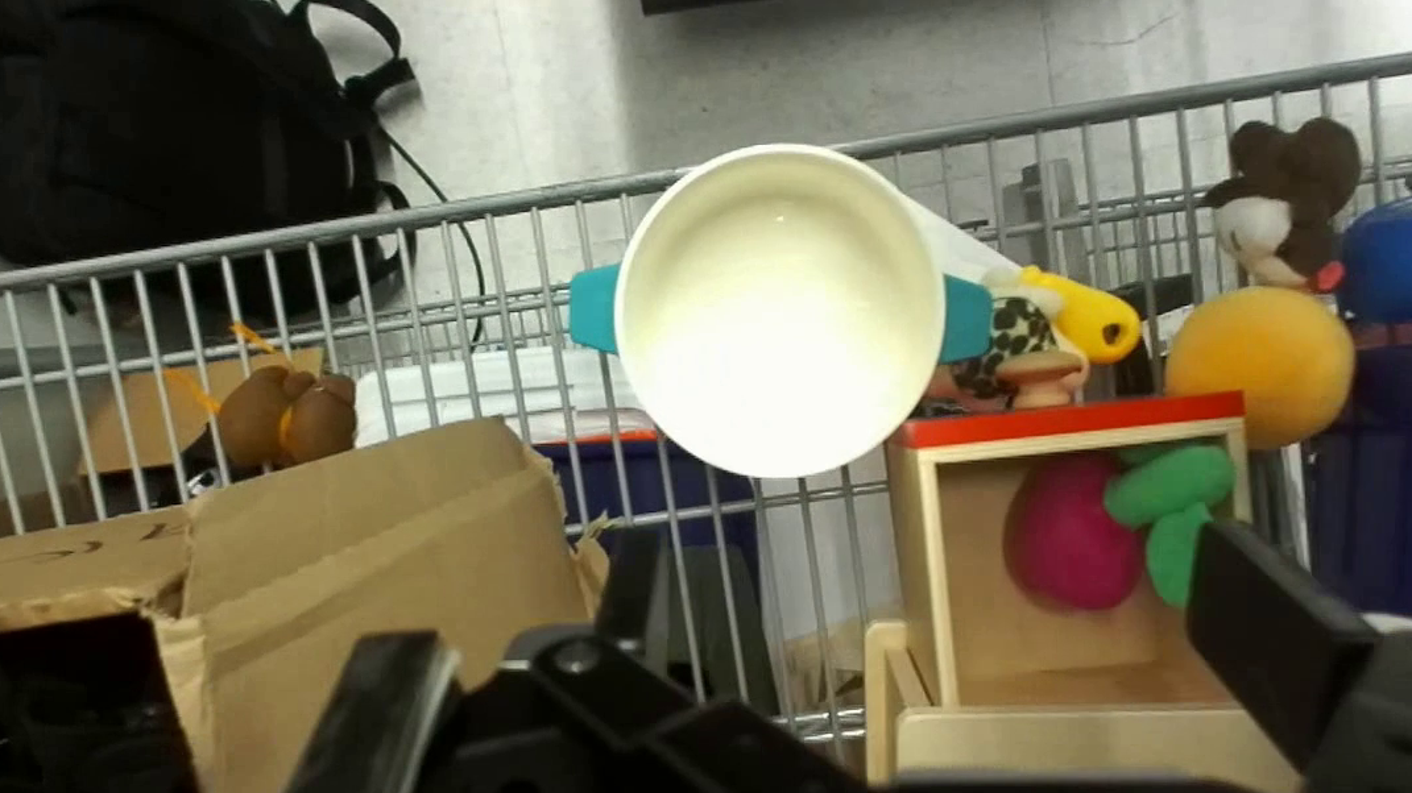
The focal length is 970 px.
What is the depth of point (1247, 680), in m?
0.142
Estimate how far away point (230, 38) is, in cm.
84.4
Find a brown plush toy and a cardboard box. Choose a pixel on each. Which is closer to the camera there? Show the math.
Brown plush toy: pixel (1274, 204), depth ≈ 38.1 cm
Cardboard box: pixel (396, 536), depth ≈ 30.9 cm
Compare the depths: 30.9 < 38.1
Answer: cardboard box
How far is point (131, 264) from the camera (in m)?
0.423
